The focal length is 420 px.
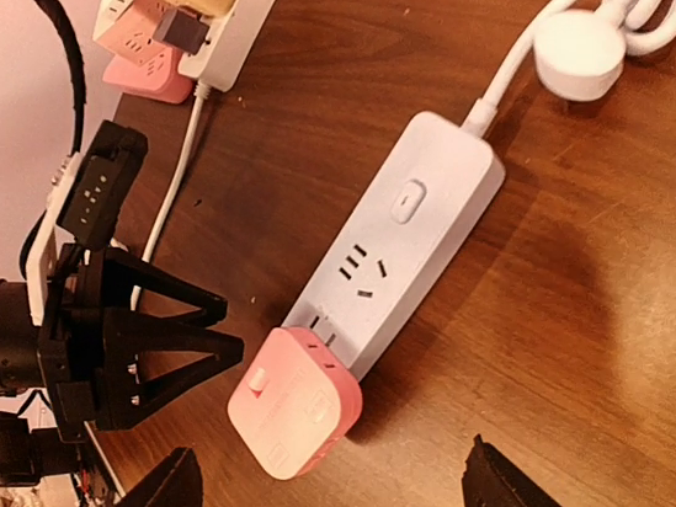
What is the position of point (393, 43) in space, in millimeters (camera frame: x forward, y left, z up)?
(218, -32, 120)

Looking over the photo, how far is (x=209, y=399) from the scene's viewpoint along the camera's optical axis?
0.280m

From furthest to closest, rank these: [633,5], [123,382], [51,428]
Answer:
[51,428] → [123,382] → [633,5]

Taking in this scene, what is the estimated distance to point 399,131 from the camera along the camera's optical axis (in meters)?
0.210

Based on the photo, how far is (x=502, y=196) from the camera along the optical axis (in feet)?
0.571

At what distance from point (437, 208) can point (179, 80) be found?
0.902ft

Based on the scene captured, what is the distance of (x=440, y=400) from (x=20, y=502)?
0.984 metres

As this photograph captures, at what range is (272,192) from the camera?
10.34 inches

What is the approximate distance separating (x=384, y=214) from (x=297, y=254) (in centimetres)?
8.1

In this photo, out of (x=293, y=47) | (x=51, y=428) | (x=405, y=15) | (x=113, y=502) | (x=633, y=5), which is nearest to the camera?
(x=633, y=5)

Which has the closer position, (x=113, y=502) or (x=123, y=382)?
(x=123, y=382)

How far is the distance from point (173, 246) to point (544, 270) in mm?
281

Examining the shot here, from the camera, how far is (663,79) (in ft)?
0.428

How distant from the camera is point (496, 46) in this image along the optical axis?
0.592ft

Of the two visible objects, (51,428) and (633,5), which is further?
(51,428)

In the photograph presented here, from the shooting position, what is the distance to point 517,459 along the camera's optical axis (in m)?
0.154

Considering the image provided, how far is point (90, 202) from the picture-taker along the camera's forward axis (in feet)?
0.494

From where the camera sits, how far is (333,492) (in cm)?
20.8

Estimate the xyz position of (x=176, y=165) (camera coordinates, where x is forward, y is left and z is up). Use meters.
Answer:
(0.343, 0.141, 0.077)

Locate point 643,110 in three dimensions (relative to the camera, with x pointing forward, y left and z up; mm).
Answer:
(137, -129, 60)

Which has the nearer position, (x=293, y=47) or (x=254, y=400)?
(x=254, y=400)

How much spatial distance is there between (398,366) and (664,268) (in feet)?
0.421

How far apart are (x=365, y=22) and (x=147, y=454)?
1.303 feet
